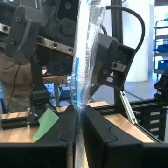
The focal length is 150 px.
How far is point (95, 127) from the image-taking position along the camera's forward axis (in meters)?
0.072

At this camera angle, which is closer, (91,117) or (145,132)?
(91,117)

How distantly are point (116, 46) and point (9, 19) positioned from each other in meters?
0.132

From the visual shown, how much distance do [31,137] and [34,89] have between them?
0.187m

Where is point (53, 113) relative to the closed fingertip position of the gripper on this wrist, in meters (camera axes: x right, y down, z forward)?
(-0.117, 0.095, 0.468)

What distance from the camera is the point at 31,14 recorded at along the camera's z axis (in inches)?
6.26

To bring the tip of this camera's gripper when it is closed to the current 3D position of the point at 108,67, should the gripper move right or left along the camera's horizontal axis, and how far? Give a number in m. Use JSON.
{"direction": "right", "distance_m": 0.032}

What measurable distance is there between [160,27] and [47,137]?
4938 mm

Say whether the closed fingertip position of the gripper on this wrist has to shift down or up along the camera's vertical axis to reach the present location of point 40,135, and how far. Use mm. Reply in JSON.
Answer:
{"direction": "down", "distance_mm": 168}

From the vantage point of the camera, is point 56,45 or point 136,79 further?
point 136,79

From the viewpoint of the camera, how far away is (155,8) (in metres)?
4.301

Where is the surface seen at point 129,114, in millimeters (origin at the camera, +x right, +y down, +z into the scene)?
(184, 124, 643)

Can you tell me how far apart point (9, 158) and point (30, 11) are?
0.538 ft

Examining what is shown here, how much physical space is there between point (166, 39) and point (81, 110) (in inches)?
189.88

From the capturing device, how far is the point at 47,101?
0.635 meters

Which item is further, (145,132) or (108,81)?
(145,132)

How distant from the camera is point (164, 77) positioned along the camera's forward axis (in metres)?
0.755

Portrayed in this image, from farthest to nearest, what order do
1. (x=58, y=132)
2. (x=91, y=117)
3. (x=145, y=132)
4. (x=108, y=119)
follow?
(x=108, y=119), (x=145, y=132), (x=91, y=117), (x=58, y=132)

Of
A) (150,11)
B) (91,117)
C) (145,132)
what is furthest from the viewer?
(150,11)

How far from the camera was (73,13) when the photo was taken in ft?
0.661

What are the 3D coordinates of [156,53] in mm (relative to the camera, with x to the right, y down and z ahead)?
(1906, -803, 4269)

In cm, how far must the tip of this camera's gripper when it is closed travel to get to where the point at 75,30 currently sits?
12.2

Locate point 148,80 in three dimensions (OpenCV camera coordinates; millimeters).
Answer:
(1756, -107, 4371)

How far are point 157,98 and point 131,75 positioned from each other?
3593 millimetres

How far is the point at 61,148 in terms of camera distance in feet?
0.109

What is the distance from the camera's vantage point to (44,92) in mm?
609

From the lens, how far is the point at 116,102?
70.9 centimetres
